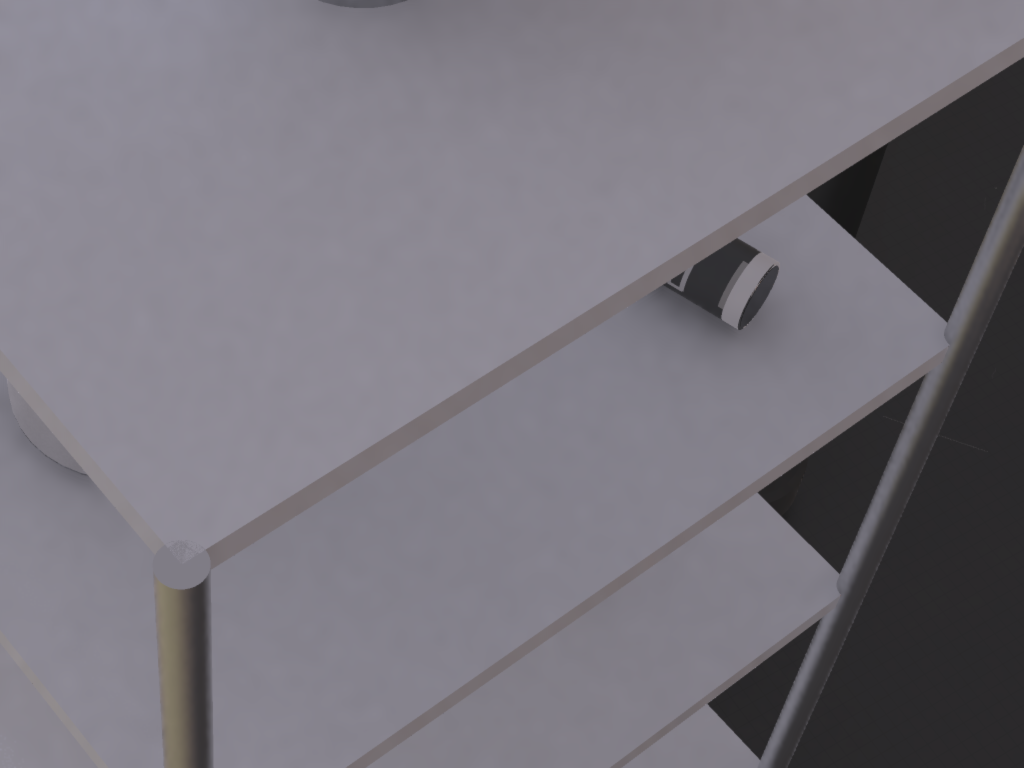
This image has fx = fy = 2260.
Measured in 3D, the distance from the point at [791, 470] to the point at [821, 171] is 29.1 inches.
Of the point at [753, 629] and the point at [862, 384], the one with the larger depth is the point at [753, 629].
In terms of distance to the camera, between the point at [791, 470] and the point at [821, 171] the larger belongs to the point at [791, 470].
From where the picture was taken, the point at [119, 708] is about 25.7 inches away.
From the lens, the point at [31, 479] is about 27.4 inches away.
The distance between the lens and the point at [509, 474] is 28.1 inches.
